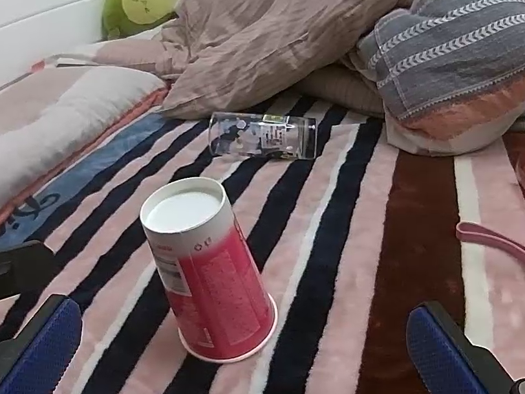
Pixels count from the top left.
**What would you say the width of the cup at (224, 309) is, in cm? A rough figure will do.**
6 cm.

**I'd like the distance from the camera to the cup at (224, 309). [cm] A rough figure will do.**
26 cm.

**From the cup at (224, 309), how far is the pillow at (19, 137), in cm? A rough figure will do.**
48 cm.

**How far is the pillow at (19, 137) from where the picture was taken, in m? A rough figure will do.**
0.56 m.

